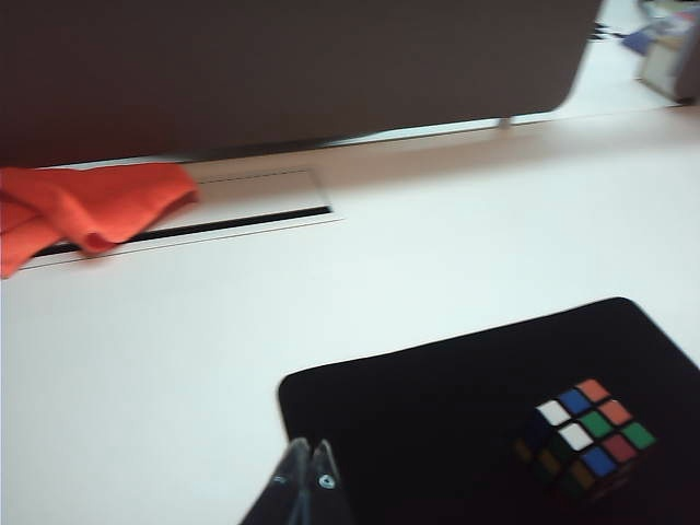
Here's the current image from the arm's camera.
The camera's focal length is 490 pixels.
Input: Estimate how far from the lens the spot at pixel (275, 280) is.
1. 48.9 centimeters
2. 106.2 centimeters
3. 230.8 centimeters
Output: 1.
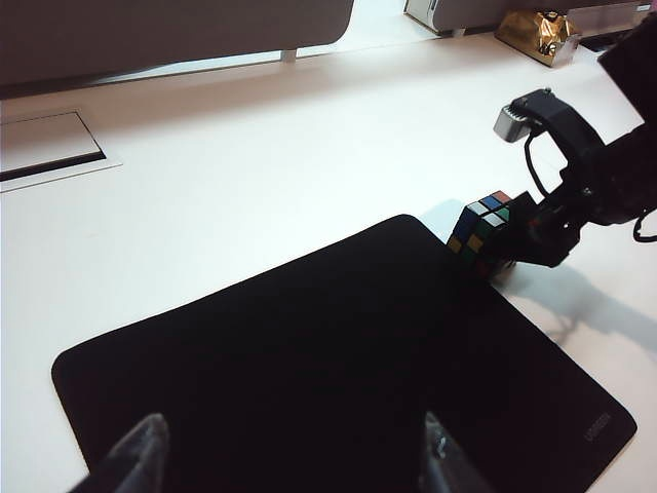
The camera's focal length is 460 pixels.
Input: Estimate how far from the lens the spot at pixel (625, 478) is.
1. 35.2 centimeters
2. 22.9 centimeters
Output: 1.
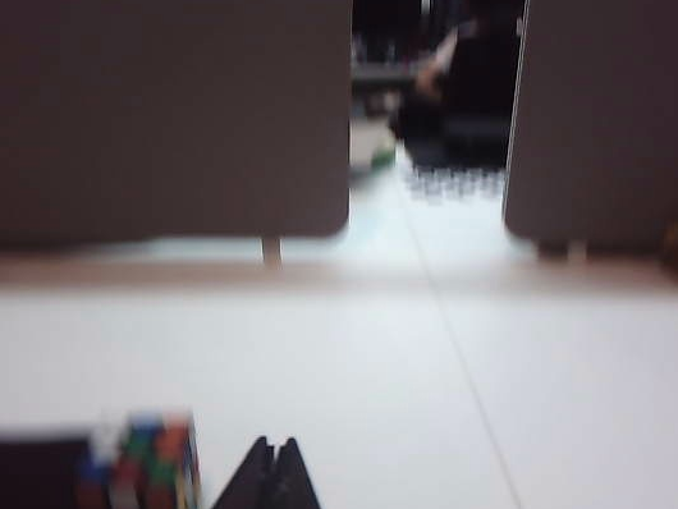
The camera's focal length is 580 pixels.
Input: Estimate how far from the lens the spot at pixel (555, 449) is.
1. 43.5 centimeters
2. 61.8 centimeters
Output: 1.
